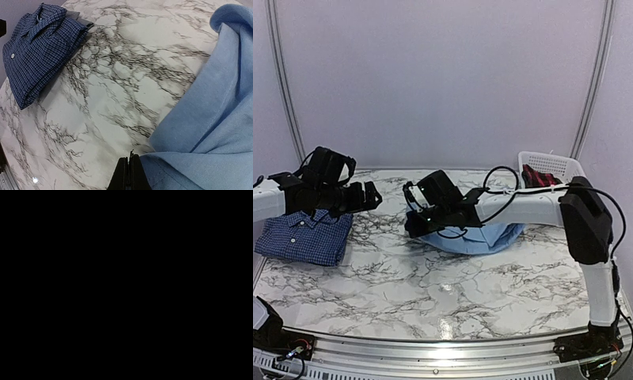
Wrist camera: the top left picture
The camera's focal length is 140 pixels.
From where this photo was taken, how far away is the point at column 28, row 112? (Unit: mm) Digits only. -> 271
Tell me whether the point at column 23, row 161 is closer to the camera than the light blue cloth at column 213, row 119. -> nope
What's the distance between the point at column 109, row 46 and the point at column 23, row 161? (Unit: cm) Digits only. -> 32.5
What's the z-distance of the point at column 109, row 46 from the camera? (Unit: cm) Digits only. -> 25.5
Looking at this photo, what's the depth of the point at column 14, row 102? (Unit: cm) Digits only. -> 30.4
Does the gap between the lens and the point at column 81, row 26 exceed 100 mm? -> yep
